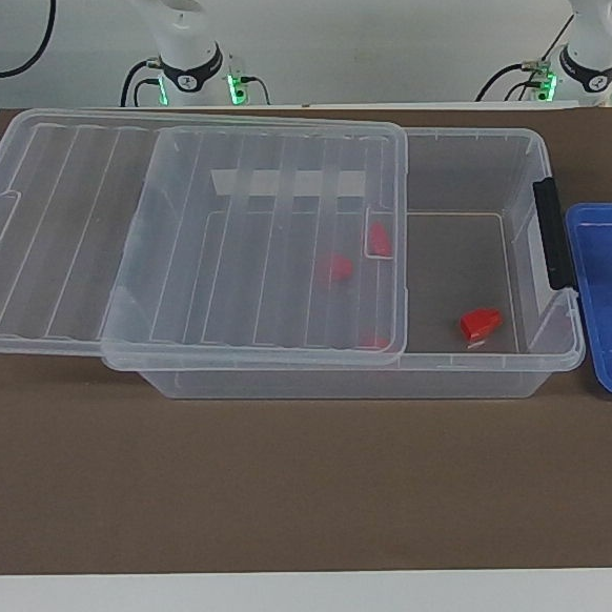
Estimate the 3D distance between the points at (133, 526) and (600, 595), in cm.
57.9
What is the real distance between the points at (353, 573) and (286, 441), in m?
0.188
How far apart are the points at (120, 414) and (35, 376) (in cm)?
14.5
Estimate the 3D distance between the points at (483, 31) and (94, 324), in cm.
142.7
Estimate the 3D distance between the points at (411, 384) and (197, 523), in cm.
32.9
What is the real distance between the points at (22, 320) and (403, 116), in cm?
73.8
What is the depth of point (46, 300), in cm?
78.4
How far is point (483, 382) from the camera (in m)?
0.925
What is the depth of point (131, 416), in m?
0.888
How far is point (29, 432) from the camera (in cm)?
87.3
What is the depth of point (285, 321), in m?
0.780
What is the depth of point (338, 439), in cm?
87.8
